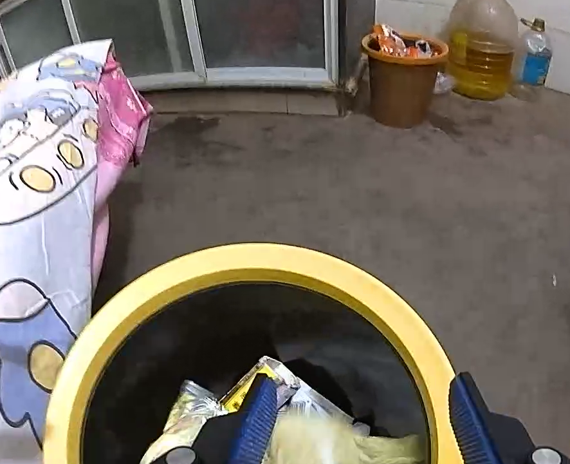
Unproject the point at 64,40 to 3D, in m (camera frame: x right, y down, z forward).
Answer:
(-0.975, -0.827, 1.356)

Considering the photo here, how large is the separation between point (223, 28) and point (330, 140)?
1.744 ft

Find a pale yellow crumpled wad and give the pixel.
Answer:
(325, 457)

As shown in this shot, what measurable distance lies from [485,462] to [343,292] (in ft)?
0.621

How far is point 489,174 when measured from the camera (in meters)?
1.029

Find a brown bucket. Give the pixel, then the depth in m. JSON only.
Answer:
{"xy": [405, 77], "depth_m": 1.088}

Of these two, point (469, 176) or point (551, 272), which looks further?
point (469, 176)

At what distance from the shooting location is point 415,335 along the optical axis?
0.224 metres

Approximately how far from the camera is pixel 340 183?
1064 mm

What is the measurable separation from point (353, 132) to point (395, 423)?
1.083 m

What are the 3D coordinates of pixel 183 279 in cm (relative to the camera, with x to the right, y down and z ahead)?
(-7.6, 3.3, 28.4)

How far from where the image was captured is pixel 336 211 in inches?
38.94

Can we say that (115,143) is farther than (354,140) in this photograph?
No

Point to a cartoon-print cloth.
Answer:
(9, 196)

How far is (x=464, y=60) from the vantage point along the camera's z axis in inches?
49.92

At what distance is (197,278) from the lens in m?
0.285

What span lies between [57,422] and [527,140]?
55.43 inches

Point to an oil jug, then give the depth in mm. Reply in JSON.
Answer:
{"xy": [482, 45], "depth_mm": 1197}

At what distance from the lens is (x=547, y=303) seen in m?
0.725

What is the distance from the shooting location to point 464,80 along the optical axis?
1.311 m

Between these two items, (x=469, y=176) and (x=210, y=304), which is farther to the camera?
(x=469, y=176)
